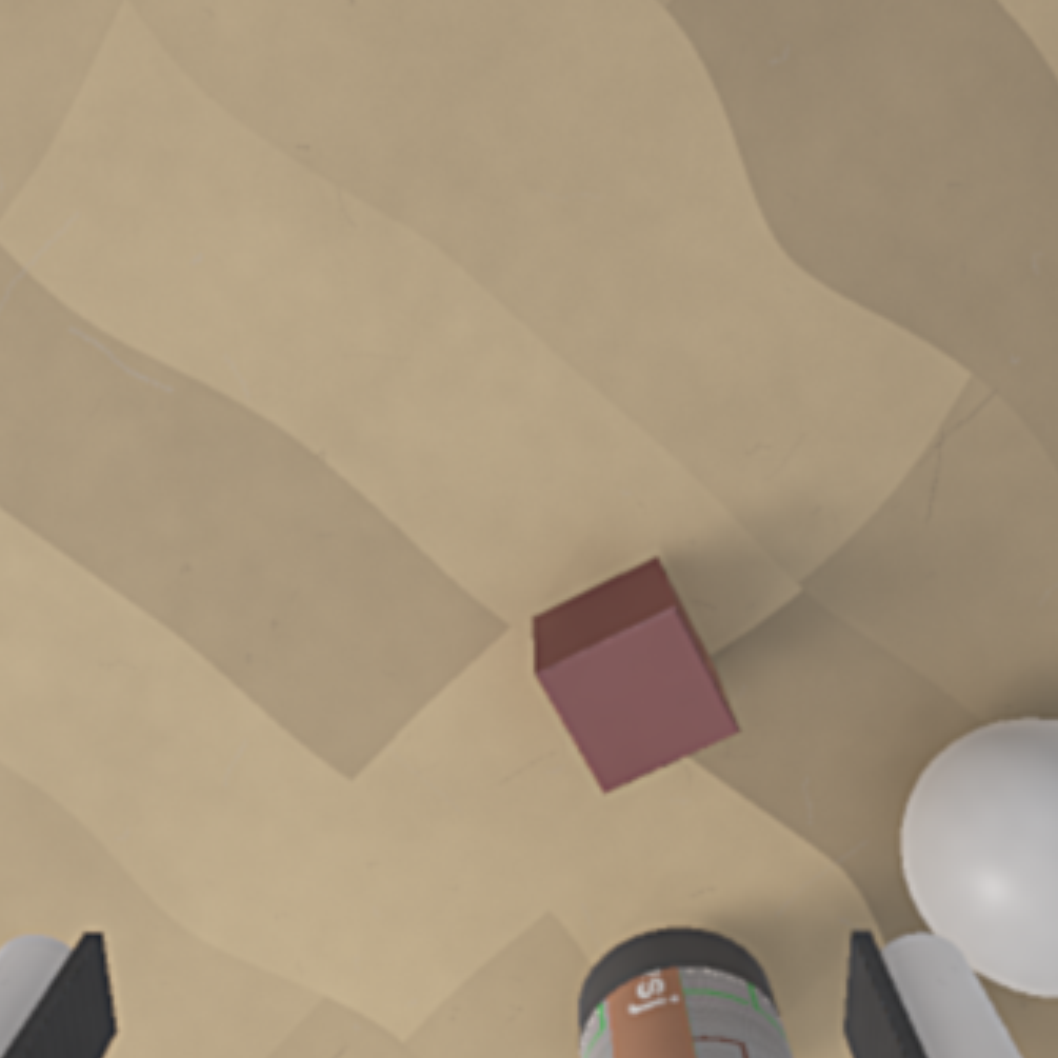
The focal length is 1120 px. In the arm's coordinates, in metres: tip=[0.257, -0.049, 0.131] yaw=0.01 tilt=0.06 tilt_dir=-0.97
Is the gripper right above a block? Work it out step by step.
Block: at (630, 677)
Where the gripper would land: (494, 597)
Error right in the picture ≈ 0.027 m
Error up in the picture ≈ -0.005 m
Picture right, in the arm's axes = (cos(yaw), sin(yaw)) = (cos(0.01), sin(0.01)) = (1.000, 0.010)
Picture up, in the arm's axes = (-sin(yaw), cos(yaw)) = (-0.010, 1.000)
Move = error right · picture right + error up · picture up = 0.027 · (1.000, 0.010) + (-0.005) · (-0.010, 1.000) = (0.027, -0.005) m
New position = tip + move = (0.257, -0.049) + (0.027, -0.005) = (0.284, -0.054) m
Length of the move = √(0.027² + (-0.005)²) = 0.027 m
Lined up (within 0.02 m)? 0.027 ≥ 0.02, so no
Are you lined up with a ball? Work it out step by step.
Ball: at (1050, 857)
Where the gripper would land: (494, 597)
Error right in the picture ≈ 0.106 m
Error up in the picture ≈ -0.035 m
Picture right, in the arm's axes = (cos(yaw), sin(yaw)) = (cos(0.01), sin(0.01)) = (1.000, 0.010)
Picture up, in the arm's axes = (-sin(yaw), cos(yaw)) = (-0.010, 1.000)
Move = error right · picture right + error up · picture up = 0.106 · (1.000, 0.010) + (-0.035) · (-0.010, 1.000) = (0.106, -0.034) m
New position = tip + move = (0.257, -0.049) + (0.106, -0.034) = (0.363, -0.083) m
Length of the move = √(0.106² + (-0.034)²) = 0.111 m
Lined up (within 0.02 m)? 0.111 ≥ 0.02, so no
